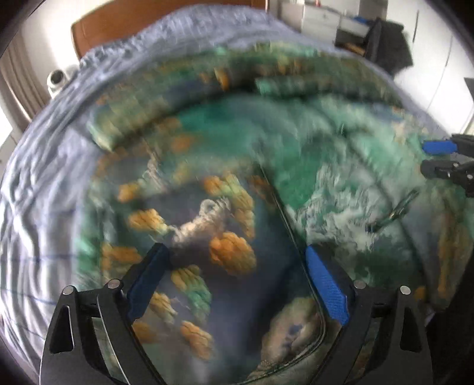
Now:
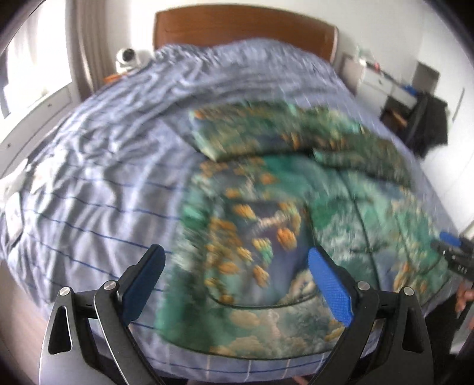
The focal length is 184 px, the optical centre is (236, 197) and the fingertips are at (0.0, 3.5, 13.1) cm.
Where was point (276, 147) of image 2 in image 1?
[193, 95]
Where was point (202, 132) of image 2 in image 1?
[94, 119]
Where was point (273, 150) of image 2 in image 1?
[190, 101]
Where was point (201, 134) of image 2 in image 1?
[93, 122]
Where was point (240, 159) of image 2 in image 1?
[143, 132]
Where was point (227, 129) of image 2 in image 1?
[124, 101]
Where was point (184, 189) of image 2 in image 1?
[82, 208]
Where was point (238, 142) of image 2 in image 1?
[136, 111]
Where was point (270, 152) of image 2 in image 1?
[187, 105]
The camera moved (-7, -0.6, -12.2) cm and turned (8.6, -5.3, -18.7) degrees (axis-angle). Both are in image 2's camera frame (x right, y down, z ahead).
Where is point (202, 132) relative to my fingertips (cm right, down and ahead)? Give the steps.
Same point in image 1: (94, 119)
Lens distortion: too large to triangulate
Depth ~ 33.3 cm
Right of the camera ~ -6.5 cm
Down from the camera ~ -12.5 cm
From the fingertips = (right, down, depth) - fingertips = (-6.5, -12.5, 33.3) - (0.0, 3.5, 13.1) = (-6.5, -16.0, 20.2) cm
Would the fingertips close on that exact spot? no
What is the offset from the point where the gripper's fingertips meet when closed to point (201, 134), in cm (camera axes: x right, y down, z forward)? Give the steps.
Same point in image 1: (93, 122)
Lens distortion: too large to triangulate
Depth ~ 33.1 cm
Right of the camera ~ -6.7 cm
Down from the camera ~ -12.0 cm
From the fingertips = (right, down, depth) - fingertips = (-6.7, -12.0, 33.1) - (0.0, 3.5, 13.1) = (-6.7, -15.5, 20.0) cm
Would the fingertips close on that exact spot? no
